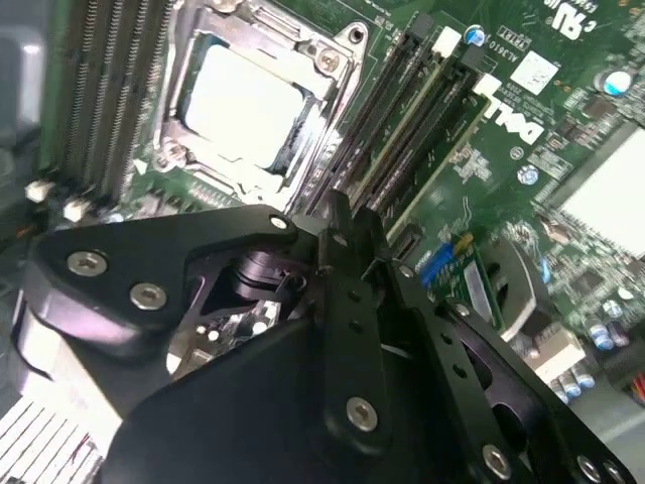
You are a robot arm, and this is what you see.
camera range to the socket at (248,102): 0.168 metres.
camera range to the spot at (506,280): 0.146 metres.
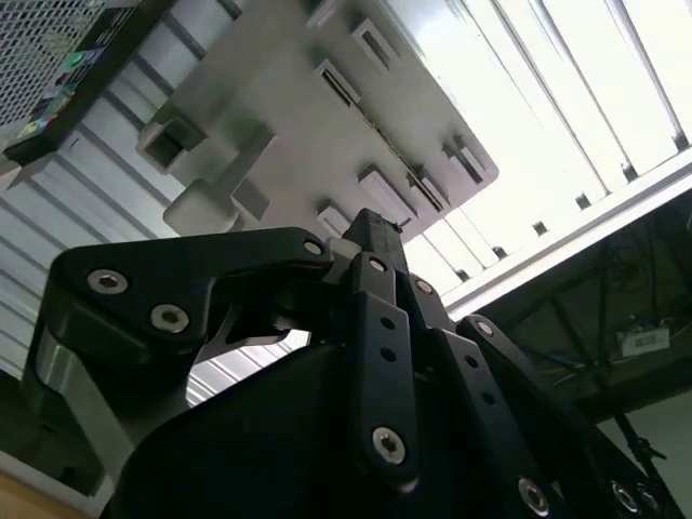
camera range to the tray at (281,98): 0.319 metres.
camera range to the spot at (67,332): 0.072 metres.
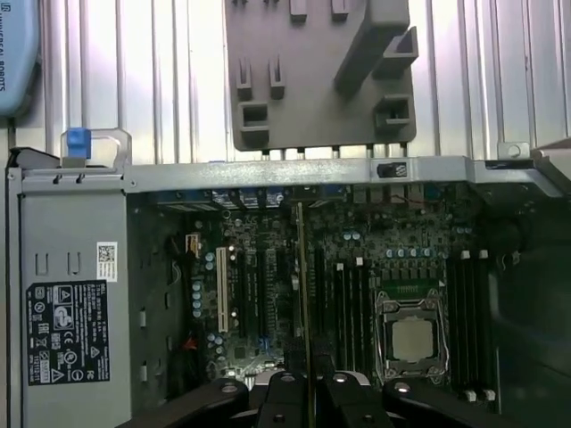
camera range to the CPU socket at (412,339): 0.372 metres.
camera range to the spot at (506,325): 0.362 metres.
